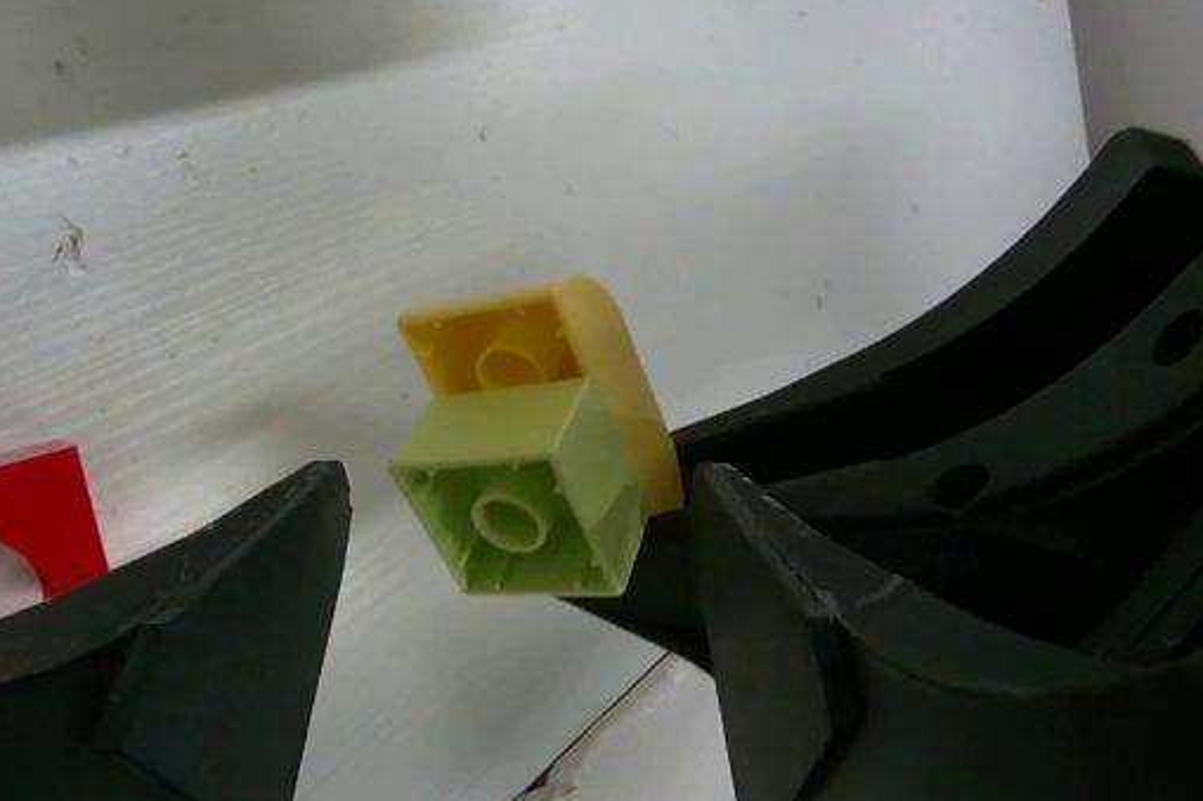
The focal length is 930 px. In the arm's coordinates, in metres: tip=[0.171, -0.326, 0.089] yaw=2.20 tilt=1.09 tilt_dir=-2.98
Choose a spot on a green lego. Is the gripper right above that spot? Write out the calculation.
Green lego: pixel (516, 490)
Where the gripper would land: (532, 482)
Gap right in the image ~ -0.003 m
Gap up in the image ~ 0.000 m
Image right, in the arm's axes = (cos(yaw), sin(yaw)) = (cos(2.20), sin(2.20)) = (-0.589, 0.808)
Image up, in the arm's axes = (-sin(yaw), cos(yaw)) = (-0.808, -0.589)
Move = gap right * image right + gap up * image up = -0.003 * (-0.589, 0.808) + 0.000 * (-0.808, -0.589) = (0.002, -0.002) m
New position = tip + move = (0.171, -0.326) + (0.002, -0.002) = (0.173, -0.328) m
Distance to move = sqrt(0.002**2 + (-0.002)**2) = 0.003 m
Lined up (within 0.02 m)? 0.003 < 0.02, so yes
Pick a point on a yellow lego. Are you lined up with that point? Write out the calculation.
Yellow lego: pixel (528, 341)
Where the gripper would land: (532, 482)
Gap right in the image ~ 0.000 m
Gap up in the image ~ 0.024 m
Image right, in the arm's axes = (cos(yaw), sin(yaw)) = (cos(2.20), sin(2.20)) = (-0.589, 0.808)
Image up, in the arm's axes = (-sin(yaw), cos(yaw)) = (-0.808, -0.589)
Move = gap right * image right + gap up * image up = 0.000 * (-0.589, 0.808) + 0.024 * (-0.808, -0.589) = (-0.019, -0.014) m
New position = tip + move = (0.171, -0.326) + (-0.019, -0.014) = (0.152, -0.340) m
Distance to move = sqrt((-0.019)**2 + (-0.014)**2) = 0.024 m
Lined up (within 0.02 m)? 0.024 >= 0.02, so no
